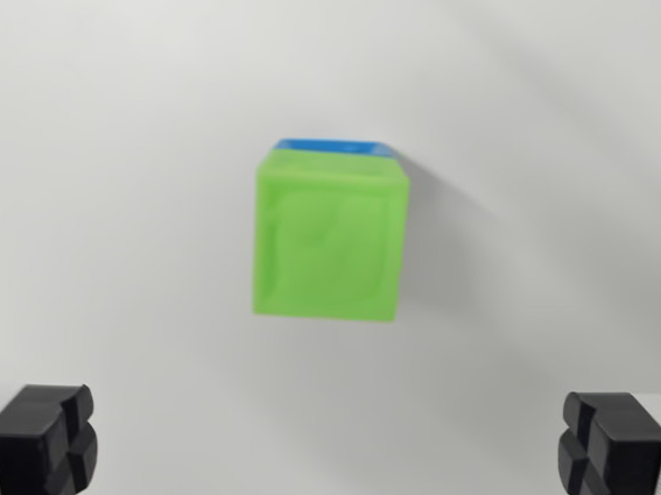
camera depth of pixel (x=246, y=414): 348 mm
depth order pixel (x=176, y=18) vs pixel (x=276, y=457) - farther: Pixel (x=276, y=457)
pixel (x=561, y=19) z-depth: 286 mm
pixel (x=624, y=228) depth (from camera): 314 mm
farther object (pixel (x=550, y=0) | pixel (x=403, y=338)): Pixel (x=403, y=338)
